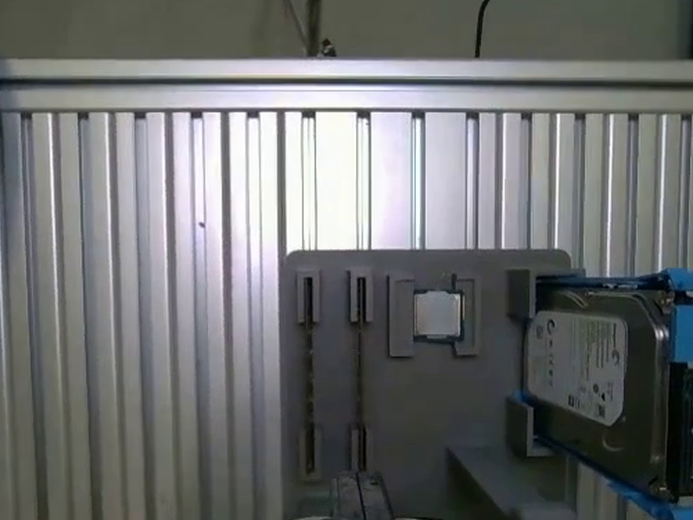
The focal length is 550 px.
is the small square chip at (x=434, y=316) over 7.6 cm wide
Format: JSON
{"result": false}
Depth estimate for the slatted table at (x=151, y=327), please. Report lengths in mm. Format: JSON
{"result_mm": 396}
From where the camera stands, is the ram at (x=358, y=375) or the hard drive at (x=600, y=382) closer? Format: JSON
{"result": "hard drive"}
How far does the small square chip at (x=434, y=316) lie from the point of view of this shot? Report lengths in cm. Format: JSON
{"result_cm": 38.6}
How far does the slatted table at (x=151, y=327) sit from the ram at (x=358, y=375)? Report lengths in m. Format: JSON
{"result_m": 0.153}
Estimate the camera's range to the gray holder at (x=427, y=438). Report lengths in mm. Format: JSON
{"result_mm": 399}
